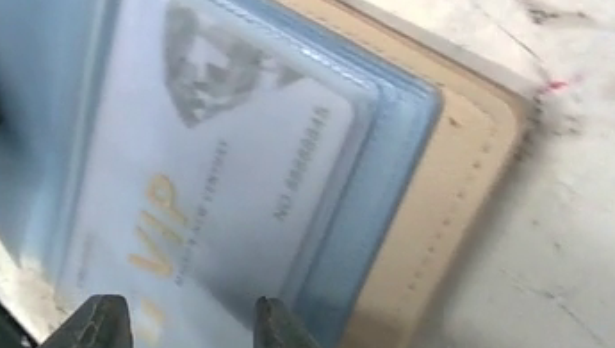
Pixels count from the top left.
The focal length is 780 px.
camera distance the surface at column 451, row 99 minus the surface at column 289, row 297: -2.6 centimeters
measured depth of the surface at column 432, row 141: 13.4 centimeters
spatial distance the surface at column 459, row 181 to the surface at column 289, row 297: 4.4 centimeters
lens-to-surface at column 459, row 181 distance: 13.3 centimeters
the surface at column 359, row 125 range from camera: 13.8 centimeters
